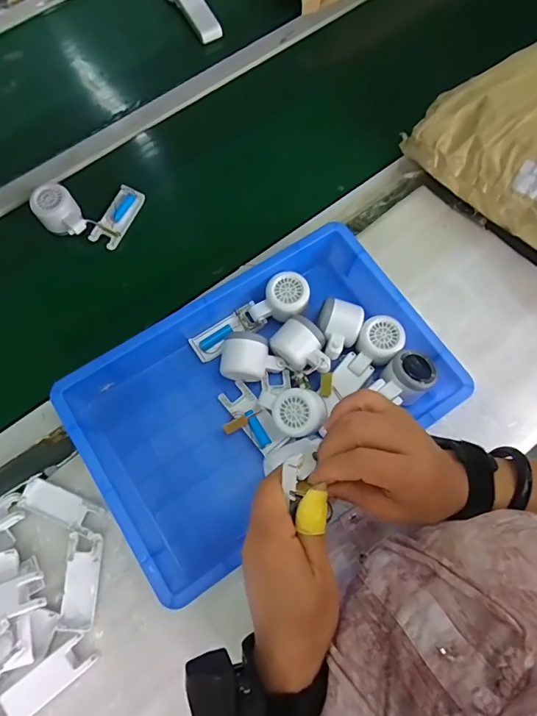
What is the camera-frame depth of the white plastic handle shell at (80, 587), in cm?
51.9
